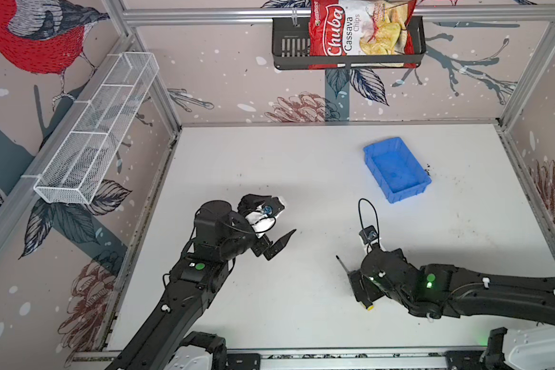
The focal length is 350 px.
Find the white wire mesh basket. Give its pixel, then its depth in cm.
(72, 174), 70.8 cm
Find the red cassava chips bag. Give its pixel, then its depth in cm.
(337, 26), 89.2 cm
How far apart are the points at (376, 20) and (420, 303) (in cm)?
65.4
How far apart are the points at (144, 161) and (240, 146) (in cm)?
31.7
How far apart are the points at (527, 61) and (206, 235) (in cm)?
105.3
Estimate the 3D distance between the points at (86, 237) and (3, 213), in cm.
25.4
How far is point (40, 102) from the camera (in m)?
0.704
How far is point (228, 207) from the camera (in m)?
0.648
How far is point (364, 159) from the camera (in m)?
1.113
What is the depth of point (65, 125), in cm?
73.3
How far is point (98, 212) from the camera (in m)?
0.871
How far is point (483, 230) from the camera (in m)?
0.975
